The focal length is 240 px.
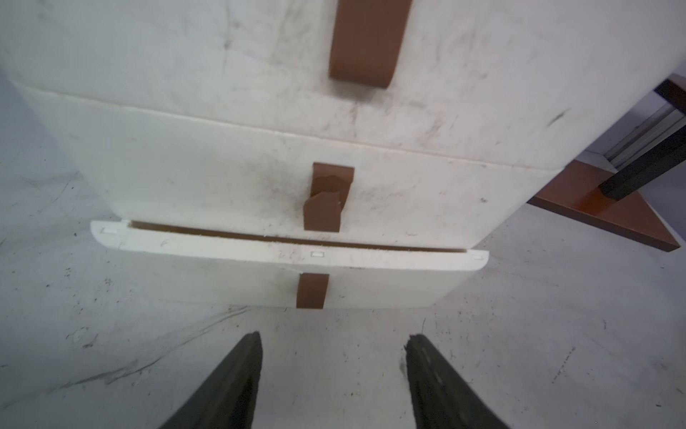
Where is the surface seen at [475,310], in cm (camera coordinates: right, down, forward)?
(13.9, 9.4, 24.3)

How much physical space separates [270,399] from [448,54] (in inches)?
8.35

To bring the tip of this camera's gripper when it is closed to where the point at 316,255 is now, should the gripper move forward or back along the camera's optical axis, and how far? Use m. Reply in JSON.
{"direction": "forward", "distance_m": 0.057}

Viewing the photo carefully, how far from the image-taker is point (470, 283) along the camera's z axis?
10.29 inches

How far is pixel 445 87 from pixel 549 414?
0.266 m

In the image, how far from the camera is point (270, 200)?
0.127 meters

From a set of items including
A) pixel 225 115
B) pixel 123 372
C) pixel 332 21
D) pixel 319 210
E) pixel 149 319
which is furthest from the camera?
pixel 149 319

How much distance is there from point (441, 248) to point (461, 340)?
105 mm

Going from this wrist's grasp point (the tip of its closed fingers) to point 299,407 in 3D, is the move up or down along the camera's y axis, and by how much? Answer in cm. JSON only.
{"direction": "down", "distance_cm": 7.9}

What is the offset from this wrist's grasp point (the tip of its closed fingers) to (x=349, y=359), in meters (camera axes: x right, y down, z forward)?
(0.010, 0.062, 0.099)

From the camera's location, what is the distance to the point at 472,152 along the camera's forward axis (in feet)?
0.370

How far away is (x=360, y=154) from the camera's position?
0.108m

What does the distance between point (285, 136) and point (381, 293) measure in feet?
0.475

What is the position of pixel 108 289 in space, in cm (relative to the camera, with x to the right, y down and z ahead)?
(-18.2, 5.8, 19.0)

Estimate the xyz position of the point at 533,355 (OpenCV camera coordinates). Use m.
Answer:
(0.185, 0.128, 0.227)

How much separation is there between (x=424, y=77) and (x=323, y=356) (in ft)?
0.625

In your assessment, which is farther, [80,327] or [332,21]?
[80,327]

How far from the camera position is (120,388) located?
15.7 centimetres

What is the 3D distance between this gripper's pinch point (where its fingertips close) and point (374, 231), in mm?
71

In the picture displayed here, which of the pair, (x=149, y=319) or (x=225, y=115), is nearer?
(x=225, y=115)

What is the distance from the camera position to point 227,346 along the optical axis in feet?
0.598

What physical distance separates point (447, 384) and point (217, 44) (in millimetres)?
119

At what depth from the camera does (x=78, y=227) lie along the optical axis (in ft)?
0.703

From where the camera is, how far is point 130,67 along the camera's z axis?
8.2 cm

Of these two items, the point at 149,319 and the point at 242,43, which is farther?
the point at 149,319

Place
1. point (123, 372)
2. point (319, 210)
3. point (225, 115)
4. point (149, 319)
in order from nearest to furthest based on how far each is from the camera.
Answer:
point (225, 115)
point (319, 210)
point (123, 372)
point (149, 319)

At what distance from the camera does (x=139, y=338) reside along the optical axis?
6.88 inches
